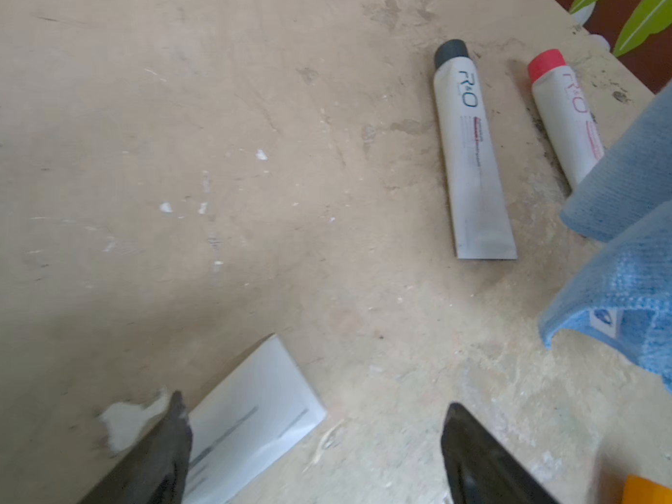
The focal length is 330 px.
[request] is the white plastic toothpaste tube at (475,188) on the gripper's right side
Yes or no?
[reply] yes
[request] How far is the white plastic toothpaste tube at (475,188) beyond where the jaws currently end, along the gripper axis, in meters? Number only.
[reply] 0.167
